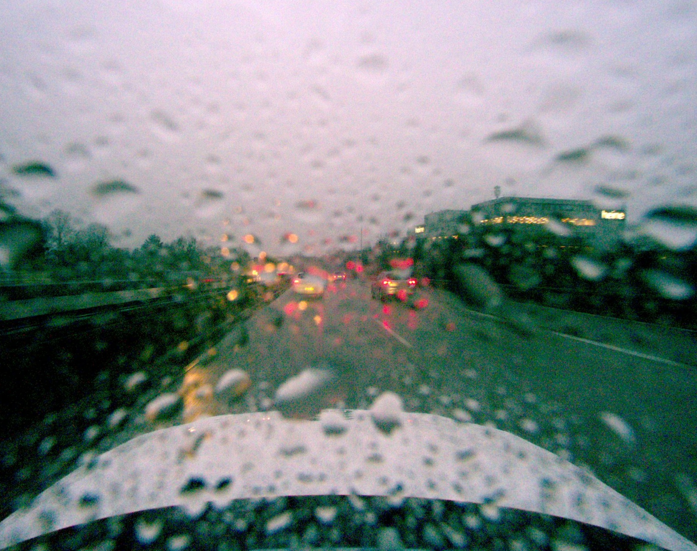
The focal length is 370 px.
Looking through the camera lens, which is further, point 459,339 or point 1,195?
point 1,195

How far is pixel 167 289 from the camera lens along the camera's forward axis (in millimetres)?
9128

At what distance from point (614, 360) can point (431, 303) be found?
450 inches

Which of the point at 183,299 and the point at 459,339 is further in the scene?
the point at 183,299

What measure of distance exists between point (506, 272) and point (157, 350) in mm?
23357

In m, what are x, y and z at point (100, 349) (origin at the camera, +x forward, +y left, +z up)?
(6.34, 4.43, -1.31)

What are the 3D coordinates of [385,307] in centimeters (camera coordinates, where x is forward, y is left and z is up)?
(1802, -173, -148)

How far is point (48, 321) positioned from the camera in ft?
16.9

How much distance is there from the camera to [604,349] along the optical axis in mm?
7359

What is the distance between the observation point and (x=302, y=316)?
19693 millimetres

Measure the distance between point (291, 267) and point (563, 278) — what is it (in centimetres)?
1503

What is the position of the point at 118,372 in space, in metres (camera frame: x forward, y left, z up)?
(5.19, 3.35, -1.39)

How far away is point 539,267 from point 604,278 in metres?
6.19

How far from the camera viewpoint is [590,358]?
21.8 ft

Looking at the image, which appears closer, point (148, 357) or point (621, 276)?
point (148, 357)

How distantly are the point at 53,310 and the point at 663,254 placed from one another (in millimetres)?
20021

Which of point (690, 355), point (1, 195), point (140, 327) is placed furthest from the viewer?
point (1, 195)

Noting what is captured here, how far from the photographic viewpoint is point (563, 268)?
21159mm

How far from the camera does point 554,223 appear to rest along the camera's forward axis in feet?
84.2

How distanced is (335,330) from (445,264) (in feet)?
93.5

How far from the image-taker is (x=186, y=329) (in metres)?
9.32

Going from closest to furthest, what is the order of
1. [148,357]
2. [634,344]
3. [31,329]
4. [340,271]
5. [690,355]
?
[31,329] < [148,357] < [690,355] < [634,344] < [340,271]

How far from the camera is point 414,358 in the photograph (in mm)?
6585
